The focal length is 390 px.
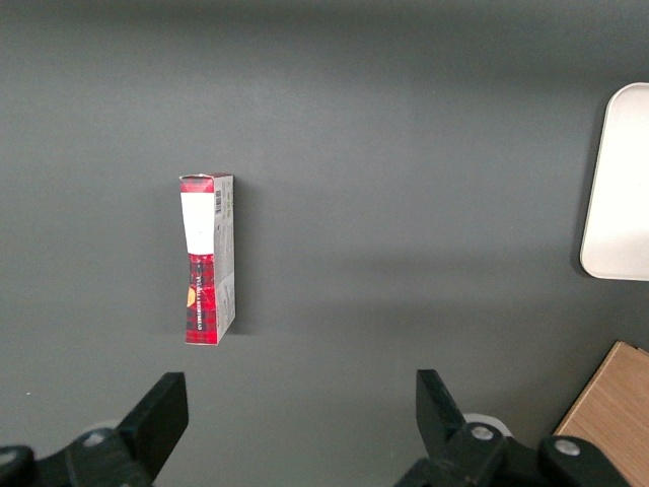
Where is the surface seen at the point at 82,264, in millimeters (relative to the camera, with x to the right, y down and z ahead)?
(-345, 22, 551)

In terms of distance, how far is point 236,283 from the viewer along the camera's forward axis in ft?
1.837

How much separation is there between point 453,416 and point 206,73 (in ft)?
1.683

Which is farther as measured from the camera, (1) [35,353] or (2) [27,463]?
(1) [35,353]

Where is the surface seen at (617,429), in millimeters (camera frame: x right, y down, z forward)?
(389, 243, 526)

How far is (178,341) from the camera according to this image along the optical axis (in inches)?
22.79

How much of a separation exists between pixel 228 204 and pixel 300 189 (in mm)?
98

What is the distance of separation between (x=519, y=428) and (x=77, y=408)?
2.261ft

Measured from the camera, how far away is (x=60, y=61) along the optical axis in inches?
19.56

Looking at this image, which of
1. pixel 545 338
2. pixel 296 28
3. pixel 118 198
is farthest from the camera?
pixel 545 338

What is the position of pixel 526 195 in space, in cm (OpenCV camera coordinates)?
(27.2, -7.3, 53.5)

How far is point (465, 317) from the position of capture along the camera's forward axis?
1.872 feet

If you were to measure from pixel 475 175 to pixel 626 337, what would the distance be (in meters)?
0.340

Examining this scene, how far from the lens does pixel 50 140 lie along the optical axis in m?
0.517

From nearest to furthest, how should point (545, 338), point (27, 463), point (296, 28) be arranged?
point (27, 463), point (296, 28), point (545, 338)

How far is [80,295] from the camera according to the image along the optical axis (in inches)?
22.05

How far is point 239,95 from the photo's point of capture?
1.659ft

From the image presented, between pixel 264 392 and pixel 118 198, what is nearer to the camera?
pixel 118 198

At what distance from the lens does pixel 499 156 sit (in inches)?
20.58

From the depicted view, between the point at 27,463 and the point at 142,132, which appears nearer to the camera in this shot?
the point at 27,463

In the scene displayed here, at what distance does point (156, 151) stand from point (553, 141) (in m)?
0.526

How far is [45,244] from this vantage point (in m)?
0.545

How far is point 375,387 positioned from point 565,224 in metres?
0.357
